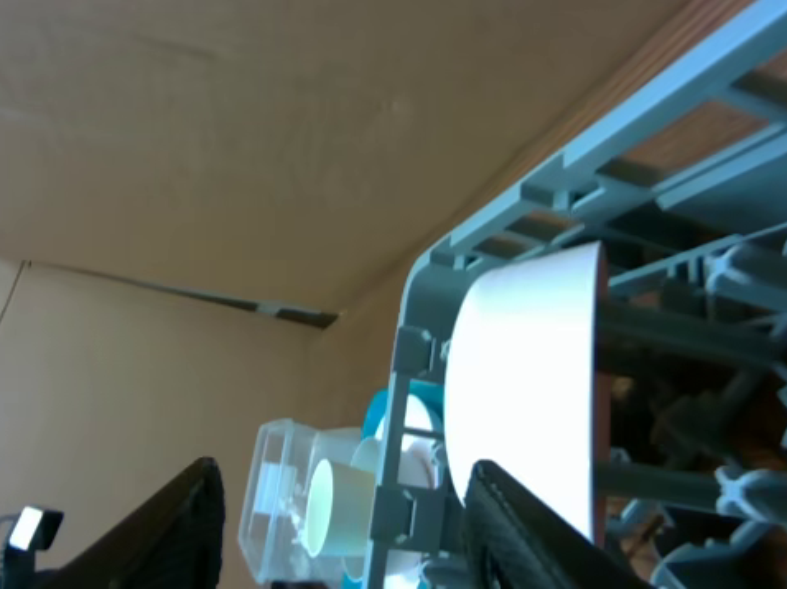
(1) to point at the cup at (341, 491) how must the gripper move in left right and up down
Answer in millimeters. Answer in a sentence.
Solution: To aim the arm at the cup at (341, 491), jog it 3 mm left and 253 mm down.
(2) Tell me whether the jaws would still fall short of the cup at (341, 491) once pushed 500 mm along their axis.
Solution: no
